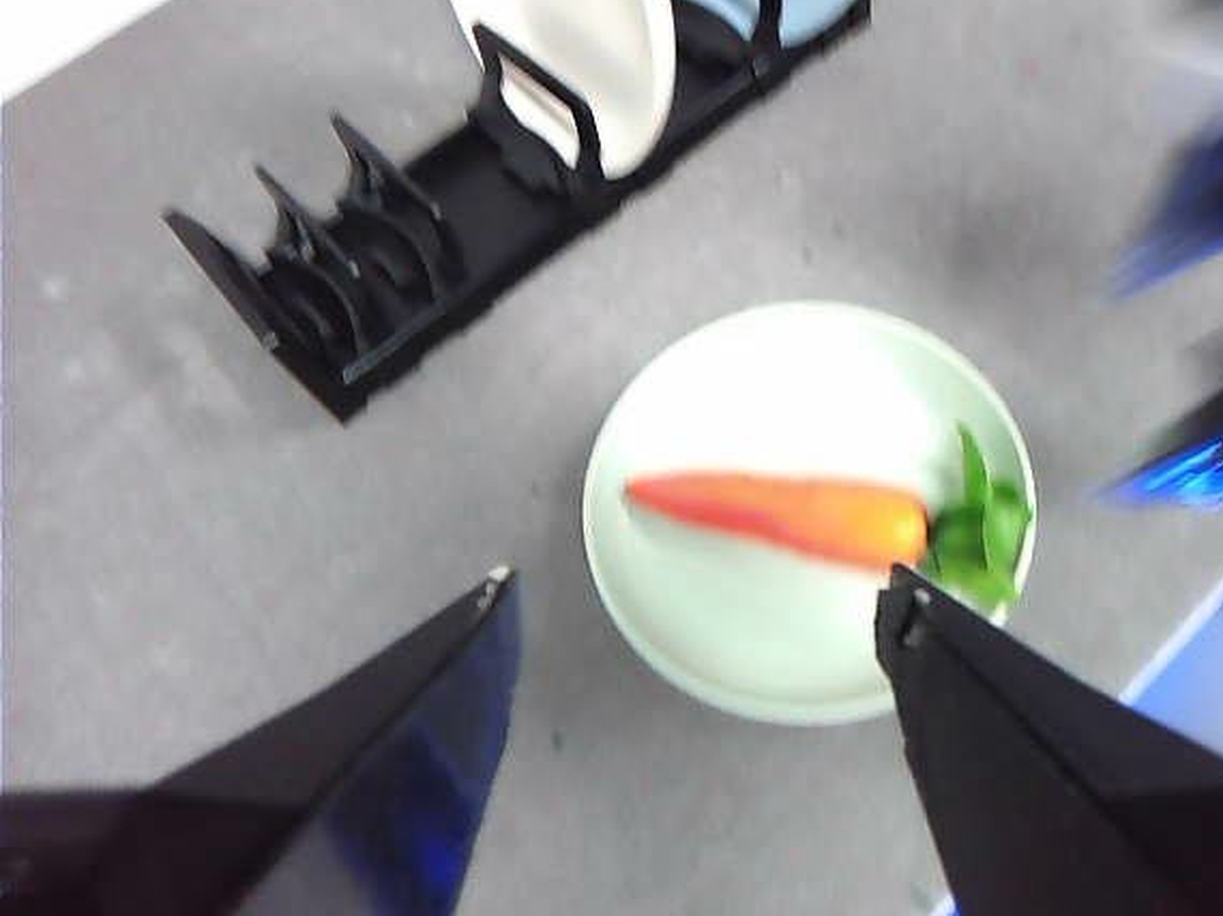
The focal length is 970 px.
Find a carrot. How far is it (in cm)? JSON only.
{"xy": [842, 520], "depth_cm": 42.2}
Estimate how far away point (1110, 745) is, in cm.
8.5
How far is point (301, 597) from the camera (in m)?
0.47
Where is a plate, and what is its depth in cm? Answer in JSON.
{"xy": [799, 389], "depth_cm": 49.4}
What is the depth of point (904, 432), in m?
0.47
